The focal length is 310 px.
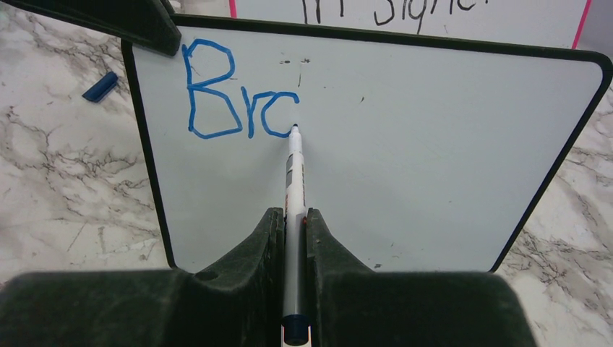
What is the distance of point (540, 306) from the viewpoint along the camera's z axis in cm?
33.0

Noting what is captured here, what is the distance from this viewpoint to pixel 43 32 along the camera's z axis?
0.370 metres

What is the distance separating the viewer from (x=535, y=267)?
1.133 ft

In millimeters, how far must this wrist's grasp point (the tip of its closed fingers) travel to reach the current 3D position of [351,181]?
89

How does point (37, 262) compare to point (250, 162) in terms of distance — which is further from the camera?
point (37, 262)

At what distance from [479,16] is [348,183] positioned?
0.275m

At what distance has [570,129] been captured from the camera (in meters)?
0.210

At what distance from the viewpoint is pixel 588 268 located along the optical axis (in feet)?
1.161

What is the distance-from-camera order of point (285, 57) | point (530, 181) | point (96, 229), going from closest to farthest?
point (285, 57) → point (530, 181) → point (96, 229)

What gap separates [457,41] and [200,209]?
0.678 feet

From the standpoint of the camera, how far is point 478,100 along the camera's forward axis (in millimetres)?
197

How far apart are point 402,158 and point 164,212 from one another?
181 mm

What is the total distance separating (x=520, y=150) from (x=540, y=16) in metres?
0.254

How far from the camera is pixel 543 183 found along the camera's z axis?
0.768 ft

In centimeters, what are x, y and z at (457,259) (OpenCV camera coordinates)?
(13.3, 7.5, 27.9)

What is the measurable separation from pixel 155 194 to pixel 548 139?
281 mm

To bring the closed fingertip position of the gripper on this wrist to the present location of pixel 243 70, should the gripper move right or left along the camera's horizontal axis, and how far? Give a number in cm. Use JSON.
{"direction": "left", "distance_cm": 3.2}

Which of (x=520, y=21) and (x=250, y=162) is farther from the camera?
(x=520, y=21)

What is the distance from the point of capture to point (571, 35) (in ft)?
1.245

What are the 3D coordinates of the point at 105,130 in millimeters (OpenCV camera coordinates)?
(-219, -49, 335)

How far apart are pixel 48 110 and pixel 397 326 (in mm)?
428

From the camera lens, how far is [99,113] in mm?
341

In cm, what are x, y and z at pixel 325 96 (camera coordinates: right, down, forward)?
(1.1, -4.9, 19.2)

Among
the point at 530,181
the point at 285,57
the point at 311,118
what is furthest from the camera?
the point at 530,181

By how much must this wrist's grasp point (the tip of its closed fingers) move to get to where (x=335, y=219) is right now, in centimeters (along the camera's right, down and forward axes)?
(2.7, 1.6, 10.1)

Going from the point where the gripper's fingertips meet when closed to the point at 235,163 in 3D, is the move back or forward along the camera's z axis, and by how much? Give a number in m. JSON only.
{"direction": "forward", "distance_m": 0.068}

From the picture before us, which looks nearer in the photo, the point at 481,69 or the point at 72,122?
the point at 481,69
